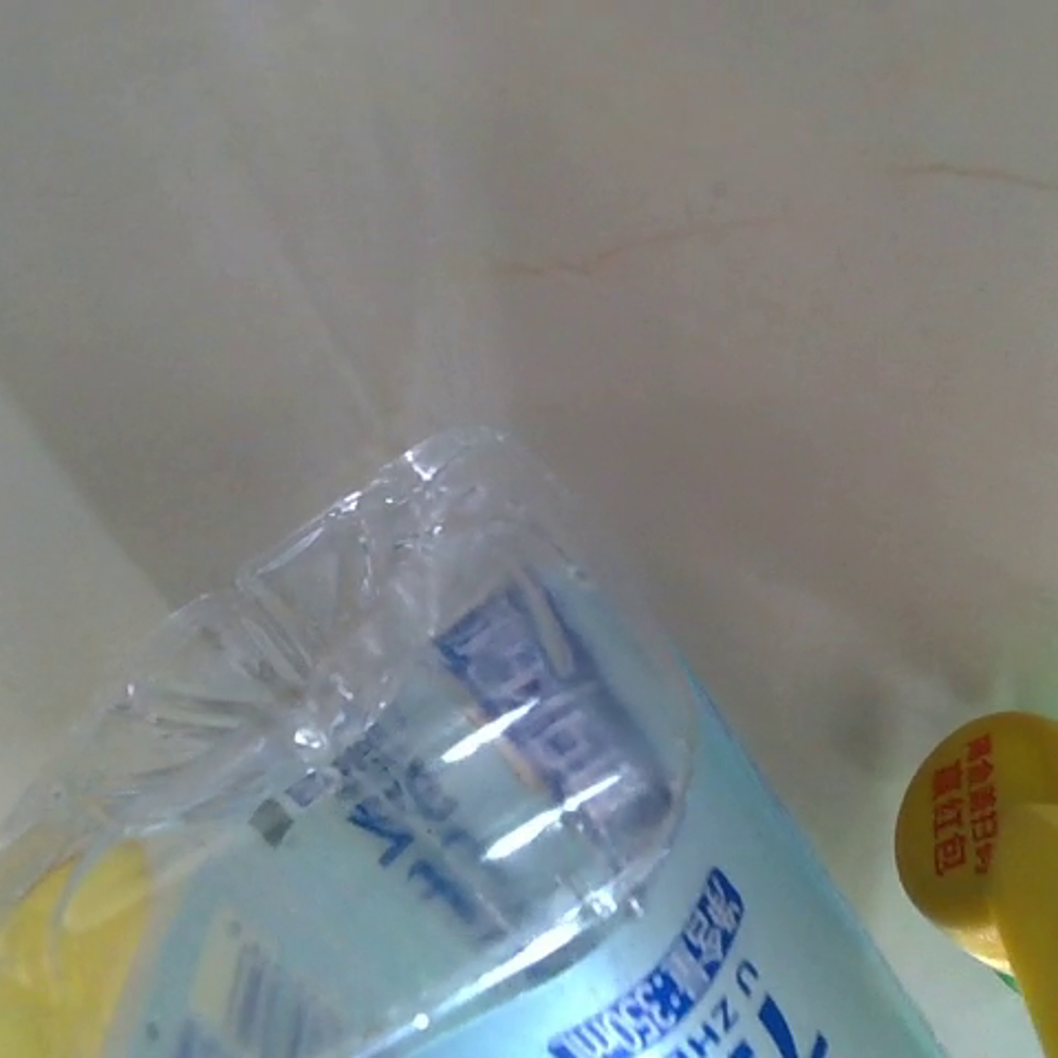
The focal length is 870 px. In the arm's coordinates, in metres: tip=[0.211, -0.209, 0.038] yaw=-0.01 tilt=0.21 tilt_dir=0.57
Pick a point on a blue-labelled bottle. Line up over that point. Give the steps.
Blue-labelled bottle: pixel (406, 799)
Going straight down, the gripper lands at: (562, 850)
Gap right in the image ≈ -0.016 m
Gap up in the image ≈ 0.010 m
Image right, in the arm's axes = (cos(yaw), sin(yaw)) = (cos(-0.01), sin(-0.01)) = (1.000, -0.010)
Image up, in the arm's axes = (-sin(yaw), cos(yaw)) = (0.010, 1.000)
Move = gap right × image right + gap up × image up = -0.016 × (1.000, -0.010) + 0.010 × (0.010, 1.000) = (-0.016, 0.010) m
Target = tip + move = (0.211, -0.209) + (-0.016, 0.010) = (0.195, -0.199) m
Distance to move = √((-0.016)² + 0.010²) = 0.019 m
Lined up already (within 0.02 m)? 0.019 < 0.02, so yes
